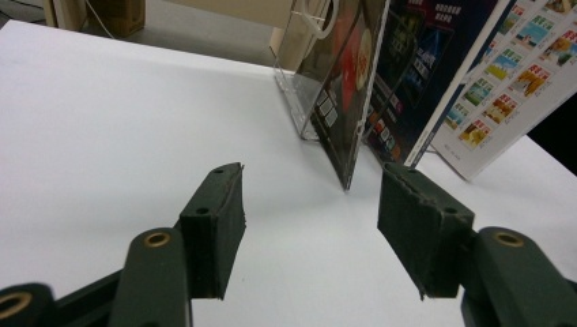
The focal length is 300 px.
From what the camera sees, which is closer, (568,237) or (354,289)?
(354,289)

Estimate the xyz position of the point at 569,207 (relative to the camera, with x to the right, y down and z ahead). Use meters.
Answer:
(0.392, 0.061, 0.408)

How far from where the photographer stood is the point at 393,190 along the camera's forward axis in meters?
0.094

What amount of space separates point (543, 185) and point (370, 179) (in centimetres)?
31.7

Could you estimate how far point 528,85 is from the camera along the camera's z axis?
12.15 inches

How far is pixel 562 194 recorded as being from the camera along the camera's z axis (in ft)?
1.415

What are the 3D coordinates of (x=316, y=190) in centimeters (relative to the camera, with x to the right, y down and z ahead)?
(2.6, 2.3, 26.7)

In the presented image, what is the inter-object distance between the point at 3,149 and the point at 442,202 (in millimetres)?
261

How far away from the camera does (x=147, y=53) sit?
0.347 meters

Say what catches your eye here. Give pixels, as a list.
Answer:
- clear rack (300, 102)

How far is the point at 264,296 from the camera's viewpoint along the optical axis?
183mm

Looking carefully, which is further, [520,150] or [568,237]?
[520,150]

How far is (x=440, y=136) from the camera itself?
389 mm

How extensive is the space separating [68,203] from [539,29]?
17.47 inches

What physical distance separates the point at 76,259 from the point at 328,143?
0.231 meters

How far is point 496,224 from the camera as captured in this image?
32.2 centimetres

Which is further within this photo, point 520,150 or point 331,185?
point 520,150

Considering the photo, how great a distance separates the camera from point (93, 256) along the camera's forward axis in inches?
6.58
